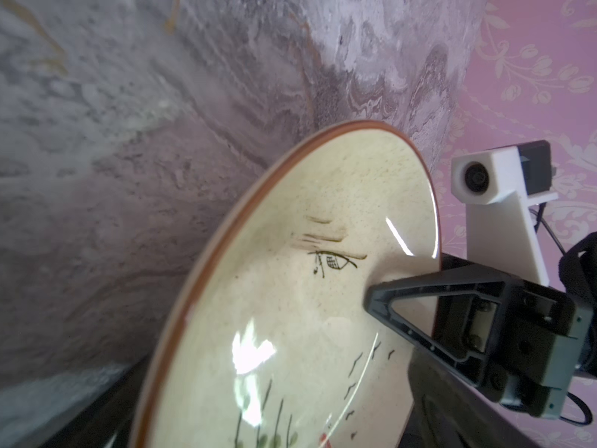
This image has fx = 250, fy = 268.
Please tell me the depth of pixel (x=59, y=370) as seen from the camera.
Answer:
Approximately 7.0 cm.
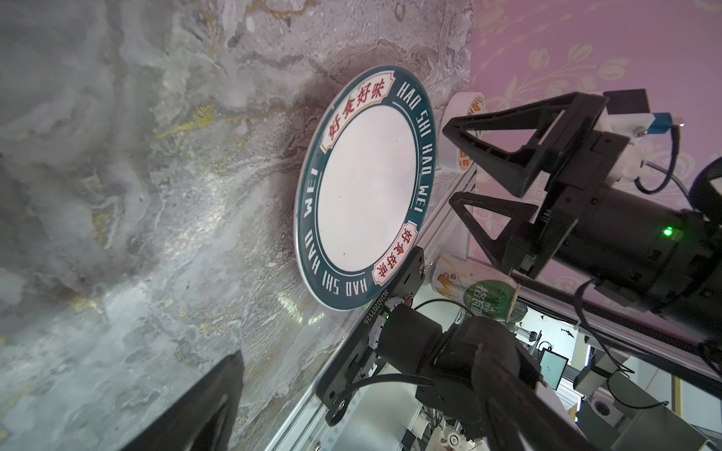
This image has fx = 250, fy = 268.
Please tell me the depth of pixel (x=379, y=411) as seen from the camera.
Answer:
Approximately 41.0 cm.
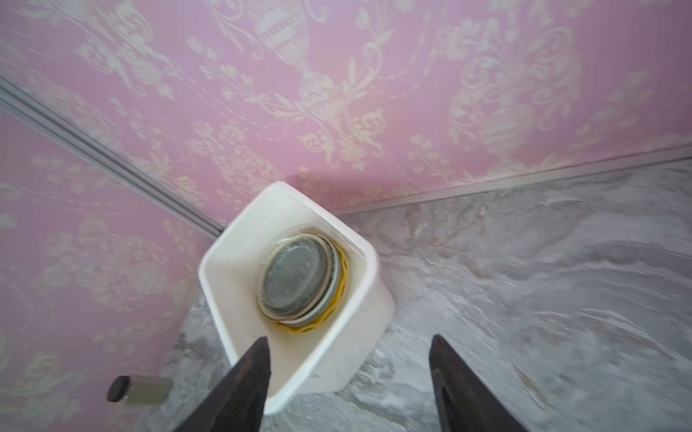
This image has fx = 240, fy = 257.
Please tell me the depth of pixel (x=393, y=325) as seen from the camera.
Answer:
Approximately 43.2 cm.
